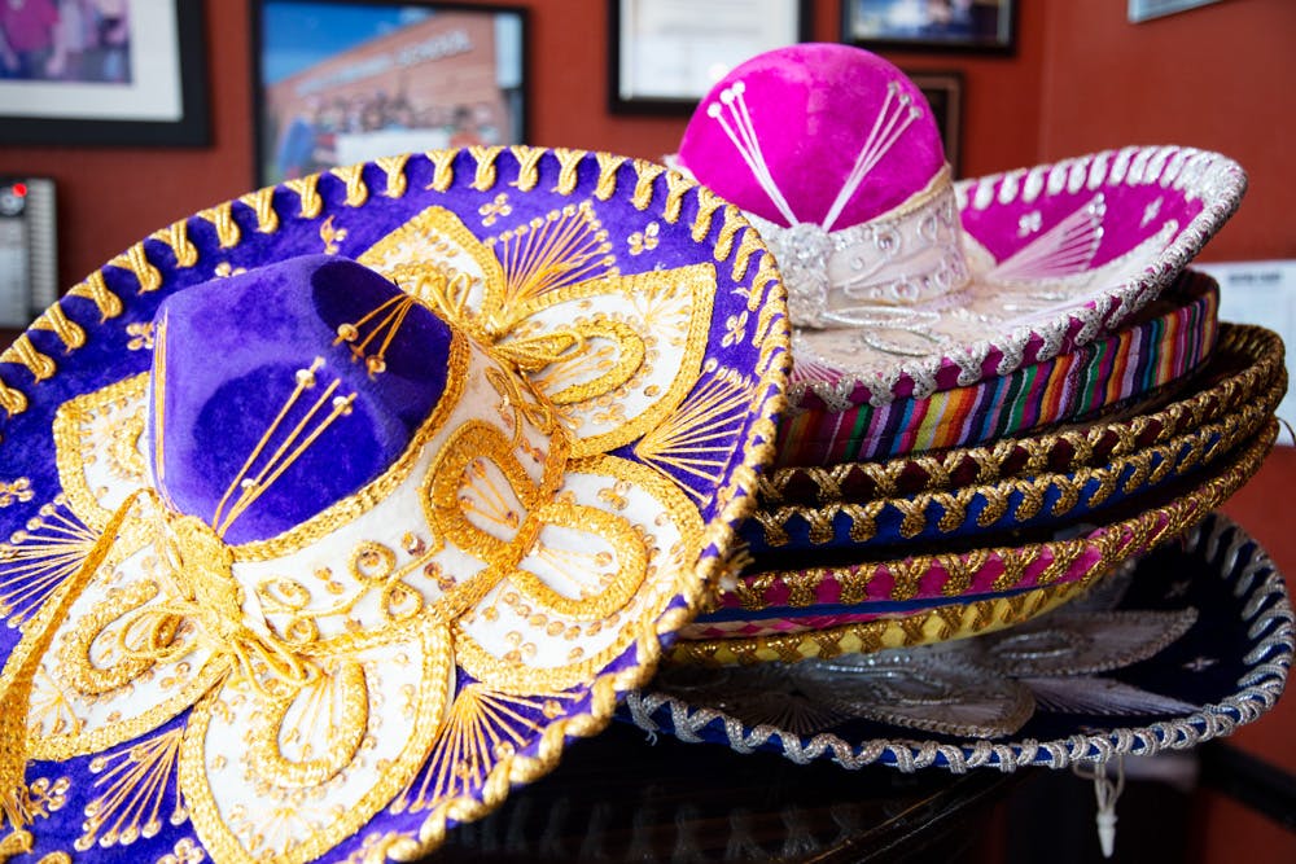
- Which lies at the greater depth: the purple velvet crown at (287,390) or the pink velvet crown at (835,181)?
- the pink velvet crown
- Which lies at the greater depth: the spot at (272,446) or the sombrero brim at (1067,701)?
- the sombrero brim at (1067,701)
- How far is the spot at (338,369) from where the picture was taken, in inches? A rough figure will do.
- 25 inches
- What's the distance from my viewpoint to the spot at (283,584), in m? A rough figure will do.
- 0.66 meters
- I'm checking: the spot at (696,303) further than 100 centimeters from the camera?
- no
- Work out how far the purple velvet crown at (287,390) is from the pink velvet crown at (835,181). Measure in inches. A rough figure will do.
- 17 inches
